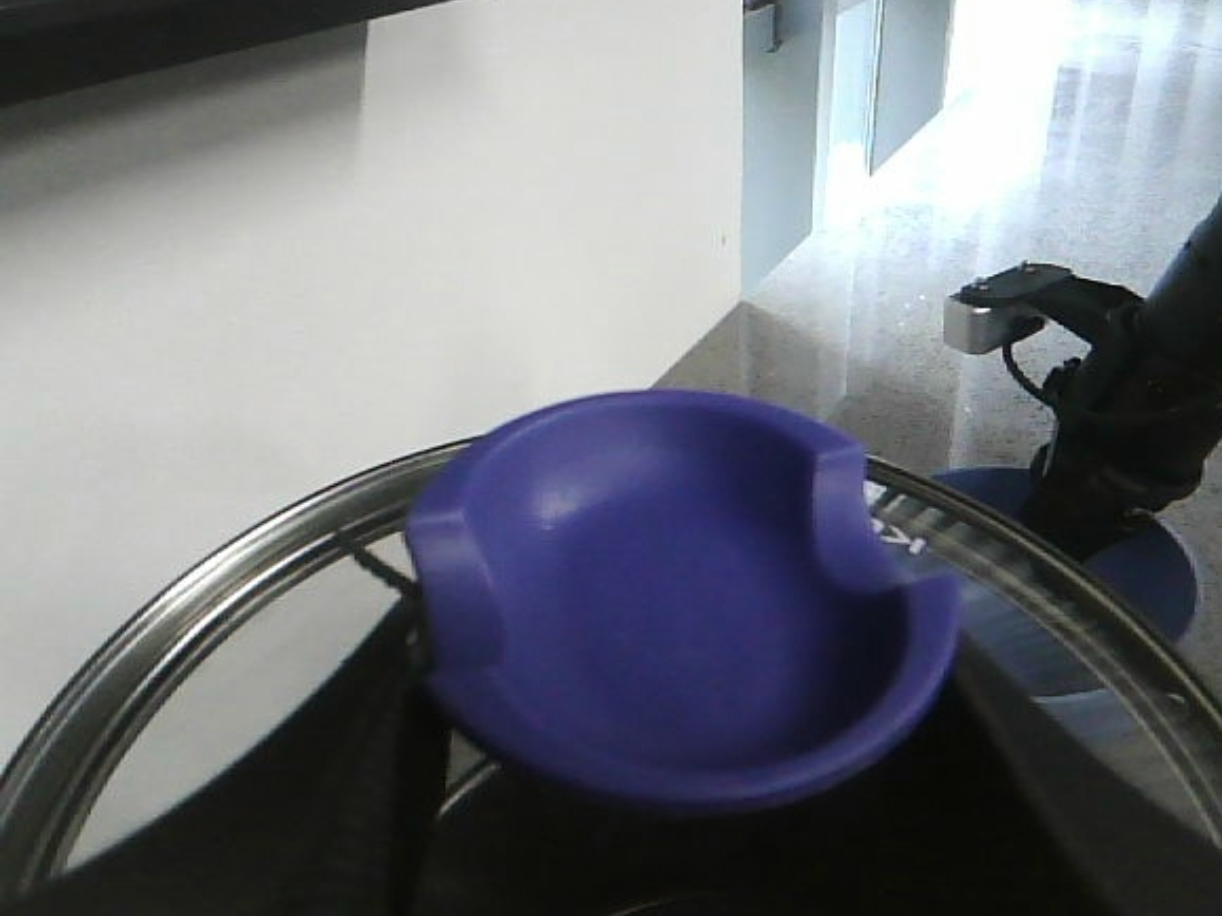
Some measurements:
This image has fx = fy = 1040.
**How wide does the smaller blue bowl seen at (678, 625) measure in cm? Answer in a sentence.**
The breadth of the smaller blue bowl seen at (678, 625) is about 4.8 cm.

